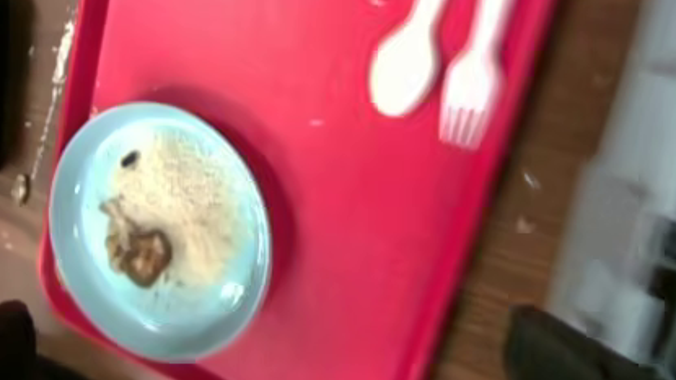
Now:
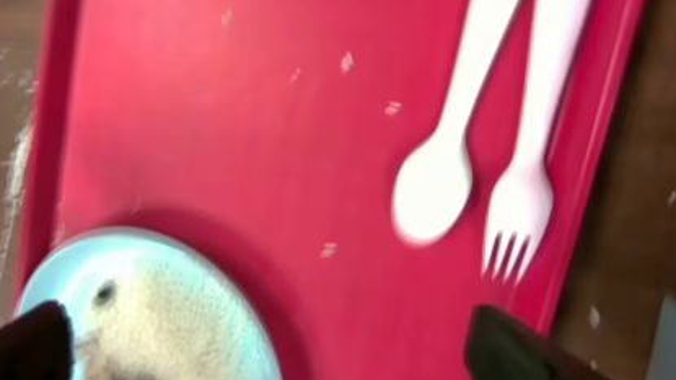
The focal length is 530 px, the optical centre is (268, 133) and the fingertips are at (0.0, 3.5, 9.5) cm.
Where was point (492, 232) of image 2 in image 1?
[449, 106]
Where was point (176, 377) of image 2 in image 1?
[184, 226]
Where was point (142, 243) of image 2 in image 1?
[162, 115]
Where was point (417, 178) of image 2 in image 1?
[392, 61]
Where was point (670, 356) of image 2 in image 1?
[584, 210]
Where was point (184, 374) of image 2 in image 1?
[191, 223]
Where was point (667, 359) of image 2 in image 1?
[581, 212]
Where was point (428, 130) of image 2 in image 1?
[403, 21]
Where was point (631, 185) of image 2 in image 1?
[565, 68]
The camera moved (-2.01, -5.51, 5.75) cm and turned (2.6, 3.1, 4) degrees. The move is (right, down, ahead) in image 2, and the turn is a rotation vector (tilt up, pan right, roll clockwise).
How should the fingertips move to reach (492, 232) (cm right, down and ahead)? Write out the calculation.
Match in image 1: (449, 106)
Lens distortion: small
Without the rotation = (449, 106) rotated by (-2.6, -3.1, -4) degrees = (416, 119)
Shift in y = 119 - 232 = -113 px
Pixels from centre = 119 - 133 = -14 px
Depth = (focal length × move down - pixels from centre × move ahead) / shift = (530 × (-5.51) - (-14) × 5.75) / (-113) = (-2920.3 - (-80.5)) / (-113) = -2839.8 / (-113) = 25.1 cm
Right of the camera = (x - centre x) × depth / focal length = (492 - 268) × 25.1 / 530 = 10.6 cm
Down from the camera = (y - centre y) × depth / focal length = (232 - 133) × 25.1 / 530 = 4.7 cm
From the fingertips = (right, down, depth) - fingertips = (10.6, 4.7, 25.1) - (0.0, 3.5, 9.5) = (10.6, 1.2, 15.6) cm
Between the fingers? no
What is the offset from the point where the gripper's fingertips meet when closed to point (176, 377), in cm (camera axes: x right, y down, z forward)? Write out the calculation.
Match in image 1: (184, 226)
Lens distortion: small
Without the rotation = (184, 226) rotated by (-2.6, -3.1, -4) degrees = (161, 259)
Shift in y = 259 - 377 = -118 px
Pixels from centre = 259 - 133 = 126 px
Depth = (focal length × move down - pixels from centre × move ahead) / shift = (530 × (-5.51) - 126 × 5.75) / (-118) = (-2920.3 - 724.5) / (-118) = -3644.8 / (-118) = 30.9 cm
Right of the camera = (x - centre x) × depth / focal length = (176 - 268) × 30.9 / 530 = -5.4 cm
Down from the camera = (y - centre y) × depth / focal length = (377 - 133) × 30.9 / 530 = 14.2 cm
From the fingertips = (right, down, depth) - fingertips = (-5.4, 14.2, 30.9) - (0.0, 3.5, 9.5) = (-5.4, 10.7, 21.4) cm
Between the fingers? no
